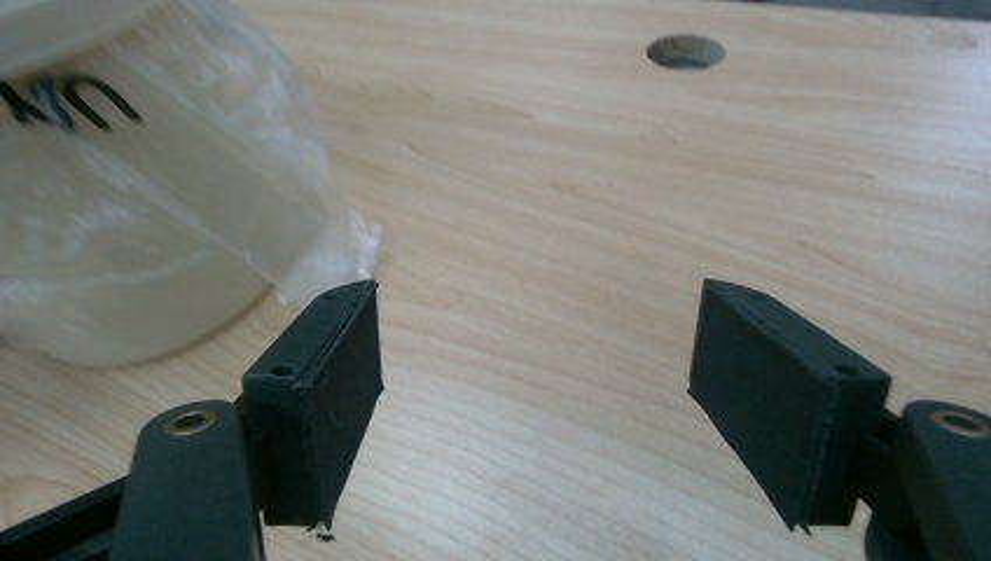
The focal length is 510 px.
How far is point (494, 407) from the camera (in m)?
0.186
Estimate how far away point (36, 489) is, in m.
0.186
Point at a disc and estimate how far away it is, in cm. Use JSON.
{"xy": [683, 50], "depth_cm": 32.5}
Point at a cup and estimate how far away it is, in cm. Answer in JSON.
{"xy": [129, 220], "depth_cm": 16.3}
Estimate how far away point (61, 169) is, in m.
0.148
